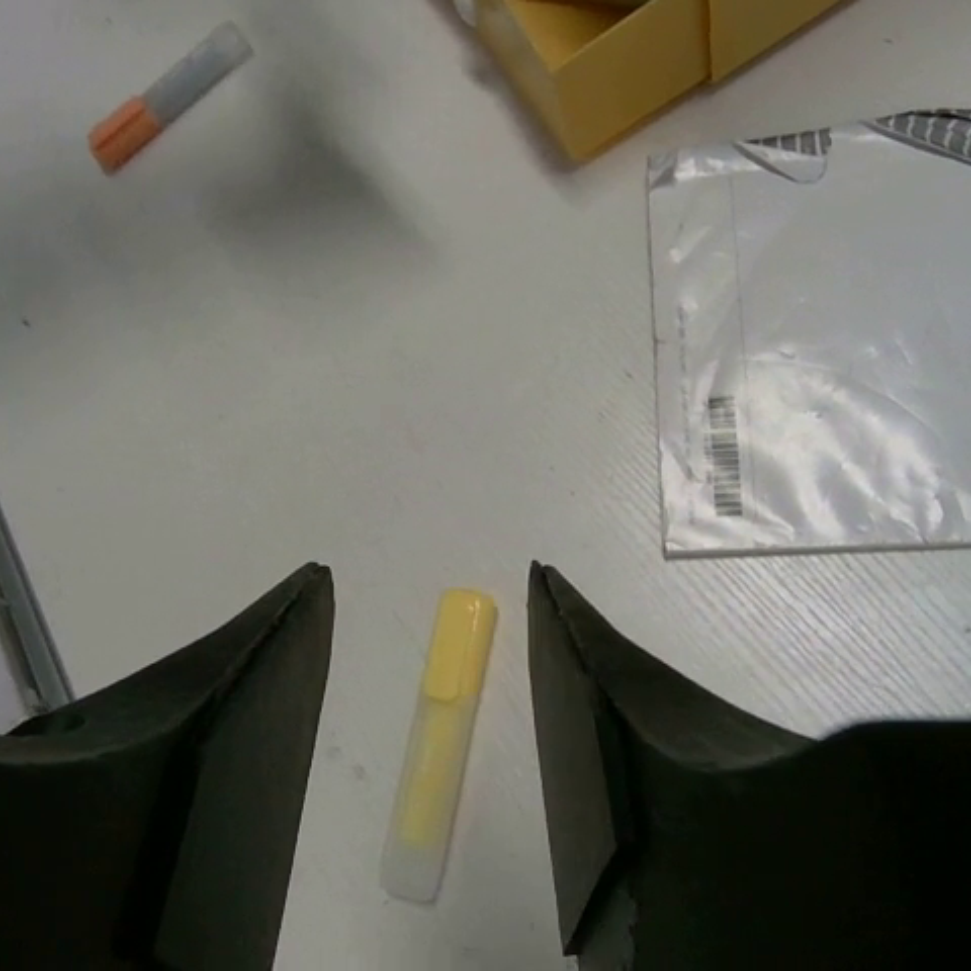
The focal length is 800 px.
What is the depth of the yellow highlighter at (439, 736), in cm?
30.9
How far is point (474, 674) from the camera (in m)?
0.314
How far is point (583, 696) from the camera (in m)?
0.091
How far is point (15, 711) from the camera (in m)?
0.384
